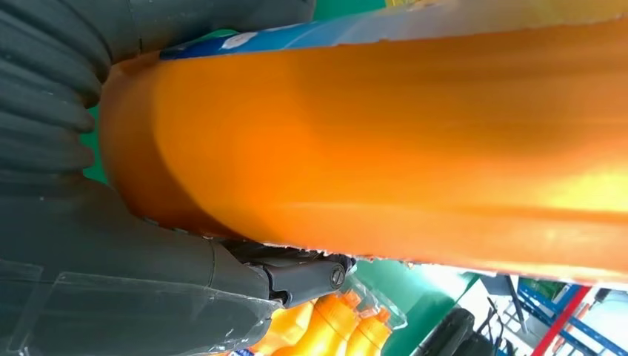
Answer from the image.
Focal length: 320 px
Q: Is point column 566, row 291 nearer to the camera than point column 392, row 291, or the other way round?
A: Point column 392, row 291.
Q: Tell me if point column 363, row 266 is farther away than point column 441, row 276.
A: Nope.
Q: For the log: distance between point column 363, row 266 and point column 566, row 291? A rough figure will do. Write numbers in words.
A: Two hundred forty-seven centimetres.
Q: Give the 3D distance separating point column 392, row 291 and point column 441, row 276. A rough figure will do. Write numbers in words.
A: Fifteen centimetres.
